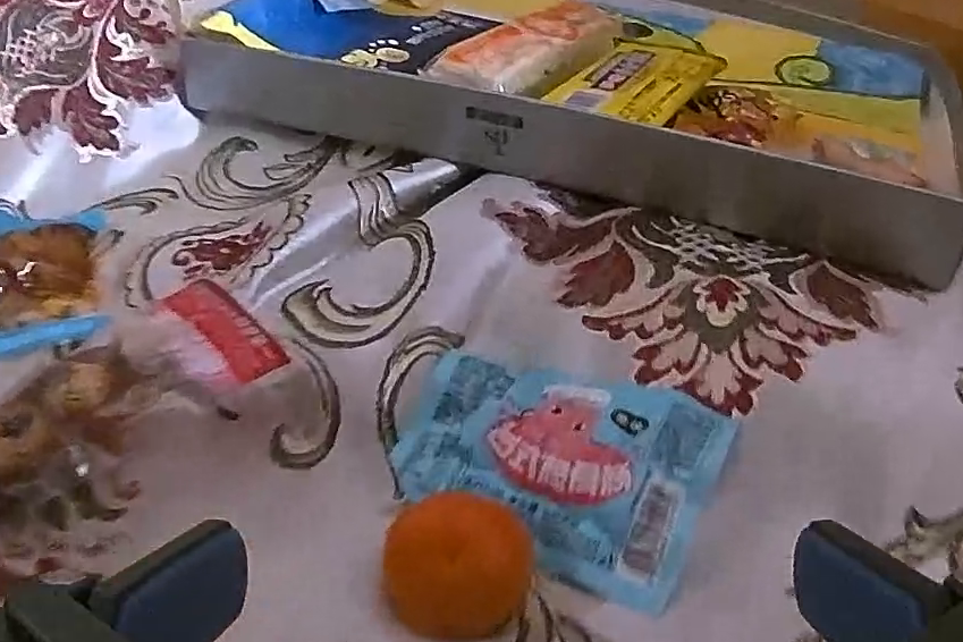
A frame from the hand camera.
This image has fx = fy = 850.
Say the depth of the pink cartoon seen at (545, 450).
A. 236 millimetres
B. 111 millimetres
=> A
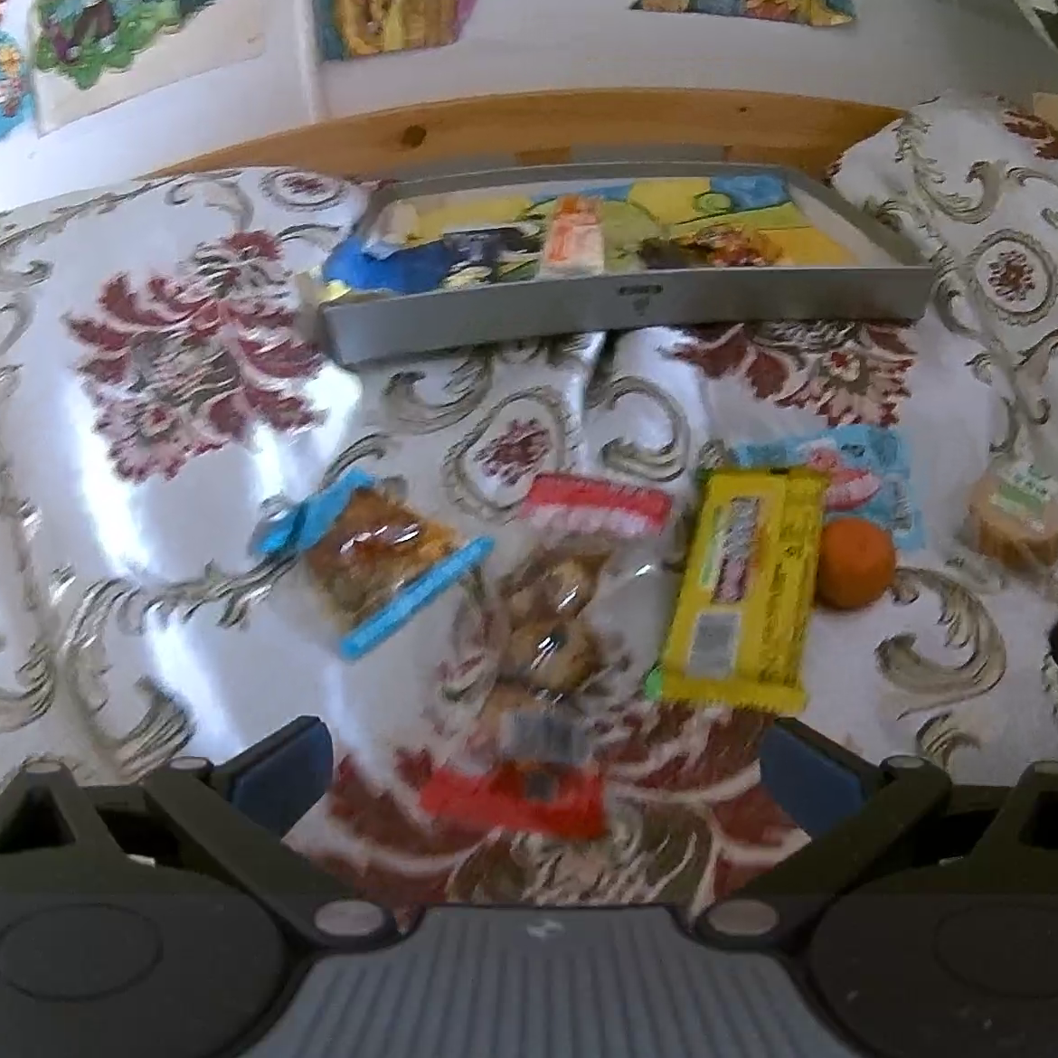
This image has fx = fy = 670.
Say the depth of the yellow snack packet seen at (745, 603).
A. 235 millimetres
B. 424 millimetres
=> A
